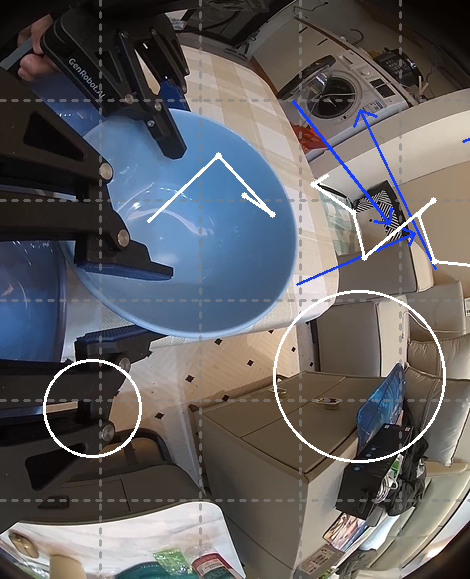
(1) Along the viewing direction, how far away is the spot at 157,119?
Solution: 105 millimeters
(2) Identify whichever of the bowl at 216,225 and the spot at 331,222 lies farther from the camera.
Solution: The spot at 331,222
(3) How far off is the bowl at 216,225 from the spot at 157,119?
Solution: 109 millimeters
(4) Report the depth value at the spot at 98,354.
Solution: 69 millimeters
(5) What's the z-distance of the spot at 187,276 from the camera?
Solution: 181 millimeters
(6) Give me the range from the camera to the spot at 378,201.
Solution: 1108 millimeters
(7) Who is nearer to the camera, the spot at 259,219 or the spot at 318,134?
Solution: The spot at 259,219
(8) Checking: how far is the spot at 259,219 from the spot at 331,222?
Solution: 1176 millimeters
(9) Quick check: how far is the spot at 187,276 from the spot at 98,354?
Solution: 120 millimeters
